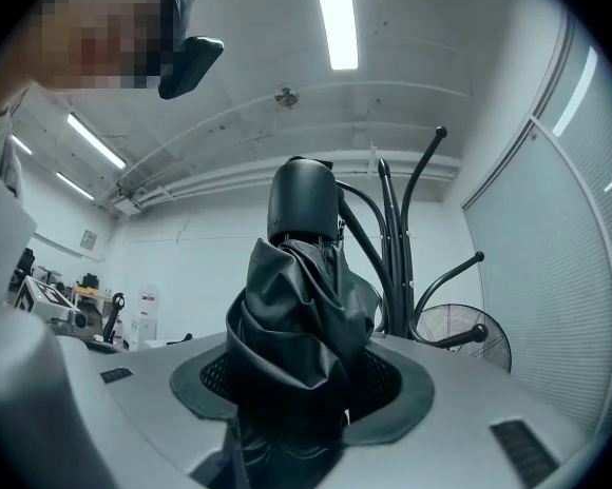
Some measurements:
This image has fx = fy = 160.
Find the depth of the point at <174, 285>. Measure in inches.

70.8 inches

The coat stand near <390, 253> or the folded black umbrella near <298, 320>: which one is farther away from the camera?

The coat stand

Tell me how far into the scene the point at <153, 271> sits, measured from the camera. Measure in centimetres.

198.6 centimetres

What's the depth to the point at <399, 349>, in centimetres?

7.0 centimetres

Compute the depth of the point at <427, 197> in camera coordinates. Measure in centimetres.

166.6 centimetres

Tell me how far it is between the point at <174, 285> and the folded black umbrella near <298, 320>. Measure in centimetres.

256.8 centimetres

